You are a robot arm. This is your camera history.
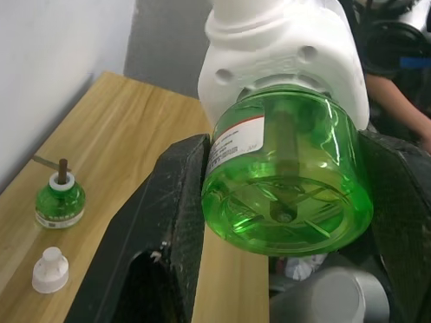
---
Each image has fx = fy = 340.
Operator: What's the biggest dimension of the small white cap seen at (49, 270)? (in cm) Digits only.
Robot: 4
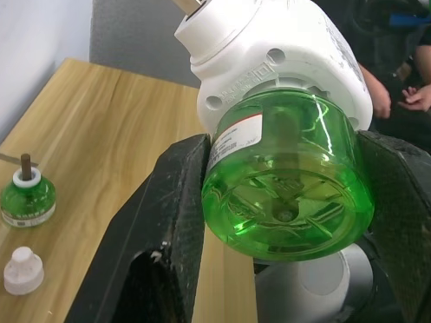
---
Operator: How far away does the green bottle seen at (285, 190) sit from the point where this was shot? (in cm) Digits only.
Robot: 8
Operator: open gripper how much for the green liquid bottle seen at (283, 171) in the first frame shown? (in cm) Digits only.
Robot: 4
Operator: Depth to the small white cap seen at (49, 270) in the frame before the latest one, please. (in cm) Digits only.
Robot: 30
